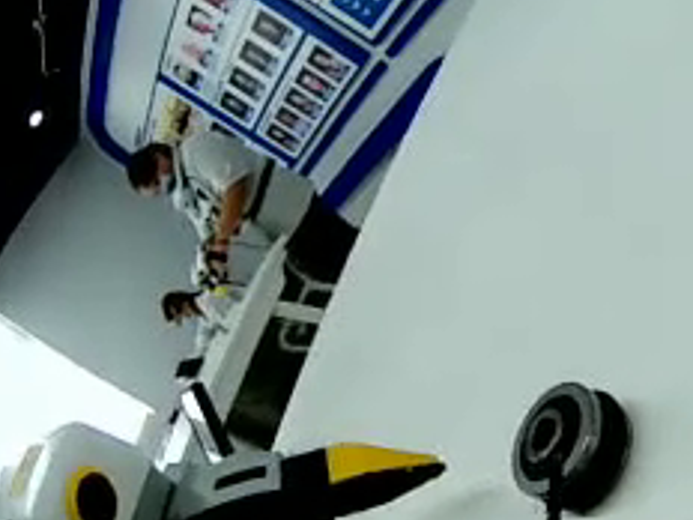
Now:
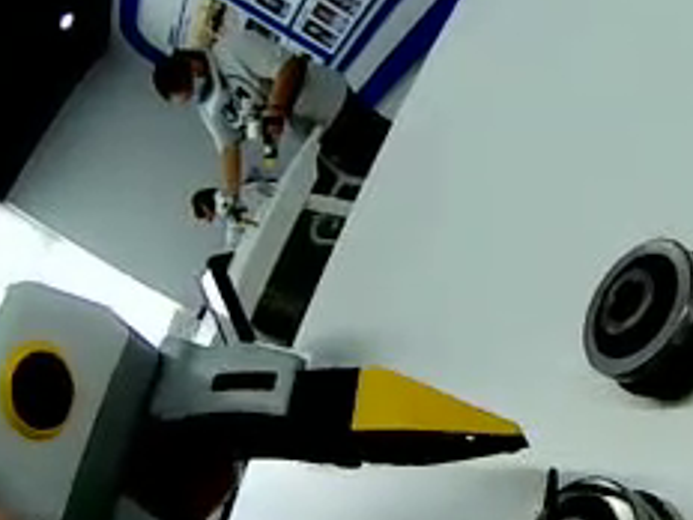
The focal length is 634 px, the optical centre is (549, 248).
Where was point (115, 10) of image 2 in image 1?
[83, 109]
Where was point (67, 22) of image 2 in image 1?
[36, 120]
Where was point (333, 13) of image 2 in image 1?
[295, 117]
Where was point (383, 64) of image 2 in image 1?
[346, 167]
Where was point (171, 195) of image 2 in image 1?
[141, 296]
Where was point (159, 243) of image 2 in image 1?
[129, 345]
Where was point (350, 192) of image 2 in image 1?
[319, 299]
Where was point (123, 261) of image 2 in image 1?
[95, 361]
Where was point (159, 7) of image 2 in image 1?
[126, 107]
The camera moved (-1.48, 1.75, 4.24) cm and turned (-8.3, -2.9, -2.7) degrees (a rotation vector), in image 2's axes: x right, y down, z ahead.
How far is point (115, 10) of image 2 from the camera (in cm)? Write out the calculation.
In image 1: (83, 109)
Lens distortion: too large to triangulate
Depth by eye ≈ 349.9 cm
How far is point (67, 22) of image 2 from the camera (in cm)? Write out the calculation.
In image 1: (36, 120)
Lens distortion: too large to triangulate
Depth by eye ≈ 304.8 cm
